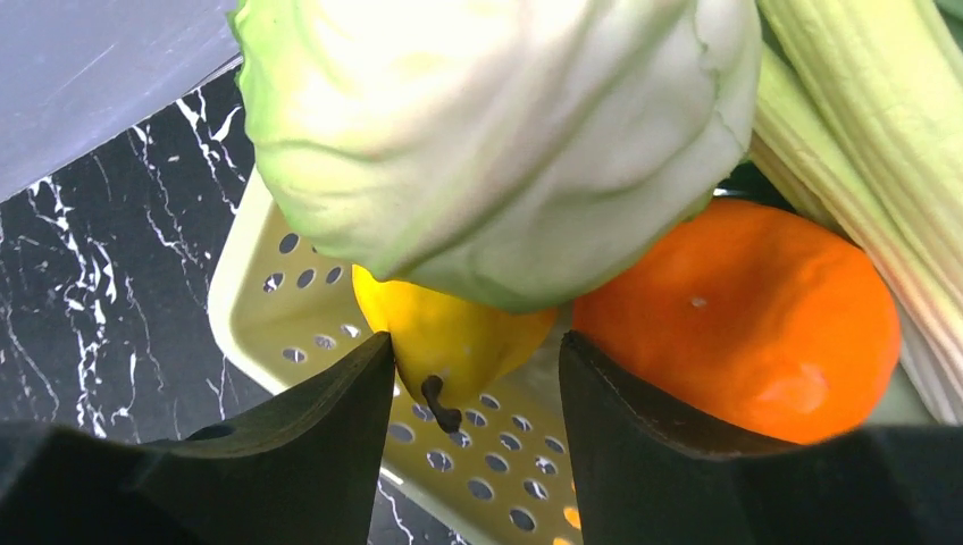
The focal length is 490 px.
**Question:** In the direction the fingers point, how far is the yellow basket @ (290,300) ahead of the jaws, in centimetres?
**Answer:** Approximately 2.3 cm

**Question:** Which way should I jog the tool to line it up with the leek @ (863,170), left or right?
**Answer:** Right

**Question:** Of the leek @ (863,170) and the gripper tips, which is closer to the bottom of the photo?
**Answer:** The gripper tips

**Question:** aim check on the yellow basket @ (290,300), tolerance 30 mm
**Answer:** No

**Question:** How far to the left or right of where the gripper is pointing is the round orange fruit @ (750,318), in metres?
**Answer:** Right: 0.068 m

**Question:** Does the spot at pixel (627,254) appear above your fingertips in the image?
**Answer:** Yes

